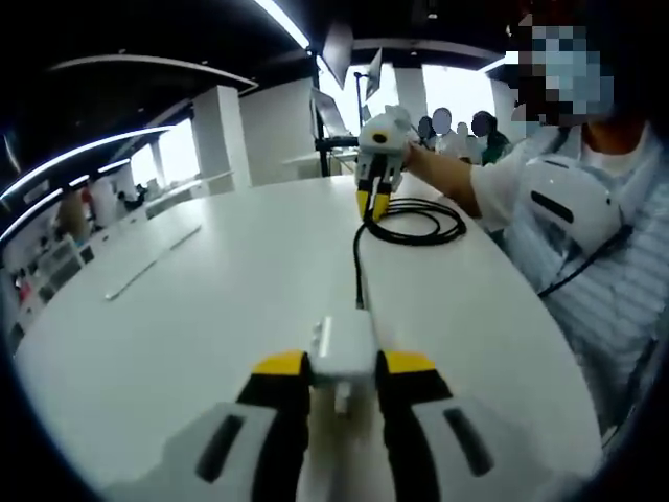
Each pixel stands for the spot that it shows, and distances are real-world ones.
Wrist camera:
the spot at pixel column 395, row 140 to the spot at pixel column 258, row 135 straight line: 5.28 meters
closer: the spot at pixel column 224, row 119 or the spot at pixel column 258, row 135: the spot at pixel column 224, row 119
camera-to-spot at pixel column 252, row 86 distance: 3.82 meters
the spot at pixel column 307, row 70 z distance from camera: 3.69 meters
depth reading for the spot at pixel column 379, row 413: 0.10 meters
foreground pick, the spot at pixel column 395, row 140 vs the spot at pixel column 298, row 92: the spot at pixel column 395, row 140
